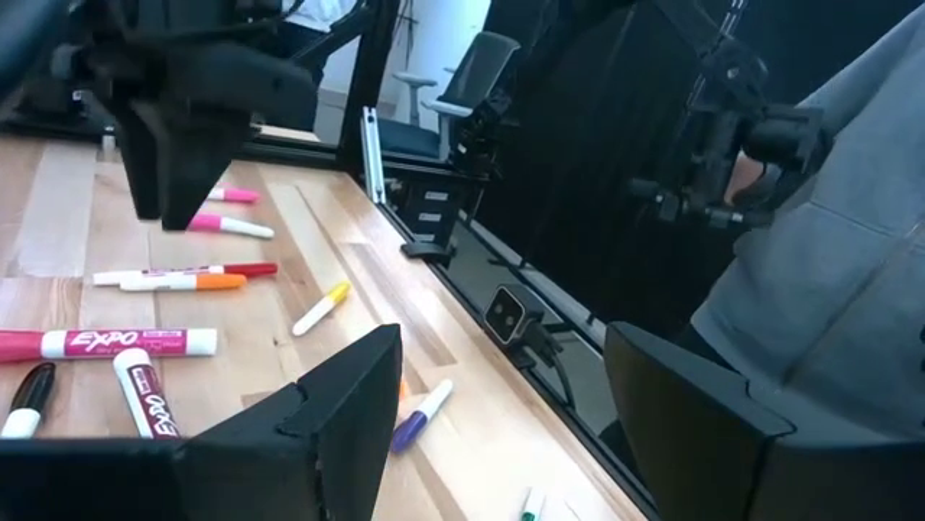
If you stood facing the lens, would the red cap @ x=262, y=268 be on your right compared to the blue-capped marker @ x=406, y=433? Yes.
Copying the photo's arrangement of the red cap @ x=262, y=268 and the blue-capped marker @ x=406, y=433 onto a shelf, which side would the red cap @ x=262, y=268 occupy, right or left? Left.
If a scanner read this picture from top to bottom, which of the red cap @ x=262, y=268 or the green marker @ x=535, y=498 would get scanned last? The green marker.
